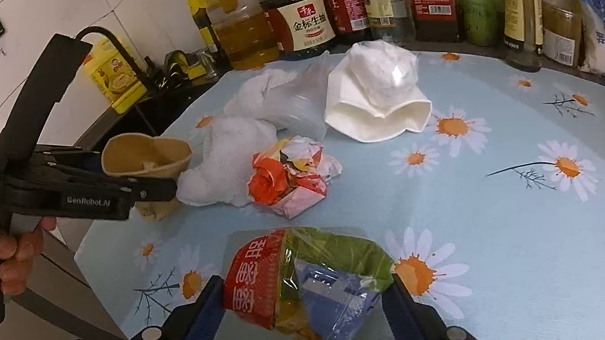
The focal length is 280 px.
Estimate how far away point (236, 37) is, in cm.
39.2
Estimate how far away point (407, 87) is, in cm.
16.9
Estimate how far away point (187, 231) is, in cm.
22.1
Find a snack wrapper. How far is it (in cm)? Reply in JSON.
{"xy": [305, 282], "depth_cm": 10.1}
